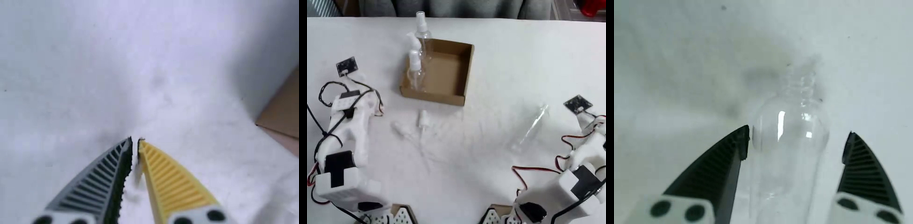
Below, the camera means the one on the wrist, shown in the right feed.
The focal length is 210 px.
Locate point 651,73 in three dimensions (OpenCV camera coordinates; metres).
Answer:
(-0.062, -0.021, 0.112)

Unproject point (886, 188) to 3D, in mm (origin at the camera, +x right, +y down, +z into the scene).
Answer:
(48, 30, 85)

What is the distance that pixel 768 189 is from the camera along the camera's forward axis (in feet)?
0.512

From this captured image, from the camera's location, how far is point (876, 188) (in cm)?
8.5

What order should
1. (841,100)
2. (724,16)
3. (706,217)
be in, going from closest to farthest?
(706,217) < (724,16) < (841,100)

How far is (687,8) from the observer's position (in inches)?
4.14

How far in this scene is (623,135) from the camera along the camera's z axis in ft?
0.400

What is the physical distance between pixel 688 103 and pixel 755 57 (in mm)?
47

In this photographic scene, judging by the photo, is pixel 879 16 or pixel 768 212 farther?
pixel 768 212

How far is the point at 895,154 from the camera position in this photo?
170 mm

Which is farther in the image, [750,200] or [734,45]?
[750,200]

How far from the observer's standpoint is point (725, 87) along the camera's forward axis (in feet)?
0.405

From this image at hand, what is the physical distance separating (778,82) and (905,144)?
0.120 meters

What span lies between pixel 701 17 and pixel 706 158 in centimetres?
7.1

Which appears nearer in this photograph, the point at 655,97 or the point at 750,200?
the point at 655,97

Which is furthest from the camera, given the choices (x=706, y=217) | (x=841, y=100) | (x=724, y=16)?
(x=841, y=100)

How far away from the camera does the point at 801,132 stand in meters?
0.141

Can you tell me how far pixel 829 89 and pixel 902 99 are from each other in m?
0.059

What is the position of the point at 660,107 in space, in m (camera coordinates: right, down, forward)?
(-0.061, -0.003, 0.120)

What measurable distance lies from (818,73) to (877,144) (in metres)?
0.078

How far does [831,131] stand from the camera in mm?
149

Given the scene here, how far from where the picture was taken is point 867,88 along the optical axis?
0.143 m

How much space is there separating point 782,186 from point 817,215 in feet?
0.162
